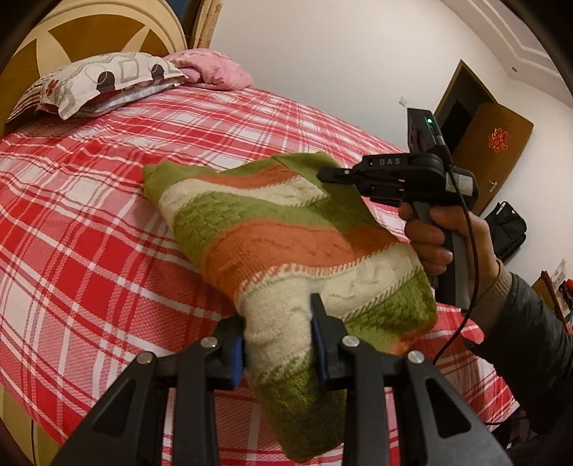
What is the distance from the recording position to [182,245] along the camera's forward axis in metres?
0.141

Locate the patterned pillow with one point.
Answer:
[100, 82]

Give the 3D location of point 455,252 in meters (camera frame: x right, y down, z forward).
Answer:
(0.167, 0.007, 0.160)

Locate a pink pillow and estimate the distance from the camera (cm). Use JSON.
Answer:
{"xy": [211, 68], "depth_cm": 71.0}

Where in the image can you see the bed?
[89, 214]

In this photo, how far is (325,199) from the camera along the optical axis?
21.9 centimetres

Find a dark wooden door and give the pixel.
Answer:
(491,151)

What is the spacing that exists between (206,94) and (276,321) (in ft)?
2.645

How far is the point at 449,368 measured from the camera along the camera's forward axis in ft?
0.617

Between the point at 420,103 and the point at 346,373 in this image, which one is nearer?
the point at 346,373

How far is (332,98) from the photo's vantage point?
1763mm

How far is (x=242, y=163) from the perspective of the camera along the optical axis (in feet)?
1.111

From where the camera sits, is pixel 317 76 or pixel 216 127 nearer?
pixel 216 127

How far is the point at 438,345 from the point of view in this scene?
8.33 inches

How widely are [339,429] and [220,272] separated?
3.91 inches

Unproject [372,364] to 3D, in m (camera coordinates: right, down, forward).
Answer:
(0.033, 0.043, 0.065)

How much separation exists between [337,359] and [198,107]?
646mm

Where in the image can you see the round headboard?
(82, 32)

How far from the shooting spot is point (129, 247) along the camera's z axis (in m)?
0.169

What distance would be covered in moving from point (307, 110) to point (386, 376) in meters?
1.191

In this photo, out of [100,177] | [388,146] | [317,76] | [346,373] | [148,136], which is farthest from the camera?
[317,76]

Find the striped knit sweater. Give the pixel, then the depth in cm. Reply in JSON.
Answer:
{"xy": [286, 244], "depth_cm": 12.5}

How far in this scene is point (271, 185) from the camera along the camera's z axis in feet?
0.743
